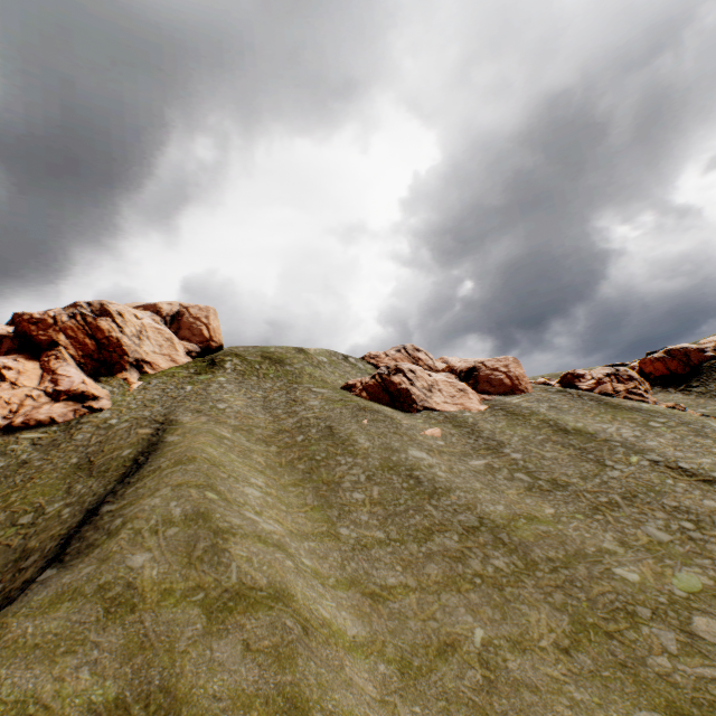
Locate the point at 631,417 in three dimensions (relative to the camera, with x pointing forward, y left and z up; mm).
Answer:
(35312, -26981, -5904)

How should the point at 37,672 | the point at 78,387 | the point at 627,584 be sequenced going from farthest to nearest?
the point at 78,387 > the point at 627,584 > the point at 37,672

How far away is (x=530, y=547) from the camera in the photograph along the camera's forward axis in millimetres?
19594

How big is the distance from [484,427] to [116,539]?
31.6m

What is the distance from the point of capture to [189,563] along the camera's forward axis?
45.7 ft

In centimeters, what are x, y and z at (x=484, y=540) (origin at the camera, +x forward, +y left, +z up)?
(2011, -713, -1027)

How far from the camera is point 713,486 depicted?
2348 centimetres

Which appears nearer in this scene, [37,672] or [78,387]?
[37,672]

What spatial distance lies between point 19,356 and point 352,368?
44.8 meters

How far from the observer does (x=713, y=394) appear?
45.2 metres

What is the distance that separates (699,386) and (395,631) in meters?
55.7

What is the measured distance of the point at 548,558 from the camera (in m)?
18.8

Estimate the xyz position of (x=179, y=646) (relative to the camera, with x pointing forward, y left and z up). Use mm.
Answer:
(11109, 5537, -8940)

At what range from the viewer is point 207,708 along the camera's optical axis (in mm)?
9602

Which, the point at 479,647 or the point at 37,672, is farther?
the point at 479,647

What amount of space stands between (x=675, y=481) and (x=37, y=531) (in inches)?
1612

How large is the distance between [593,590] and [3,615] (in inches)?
916

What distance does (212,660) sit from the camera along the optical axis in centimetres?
1086

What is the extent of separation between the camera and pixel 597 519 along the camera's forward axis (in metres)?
22.1

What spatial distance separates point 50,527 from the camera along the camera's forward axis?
21.0 meters

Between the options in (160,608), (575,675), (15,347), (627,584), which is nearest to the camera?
(160,608)

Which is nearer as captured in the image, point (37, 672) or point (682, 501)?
point (37, 672)

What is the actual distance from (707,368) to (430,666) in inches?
2328
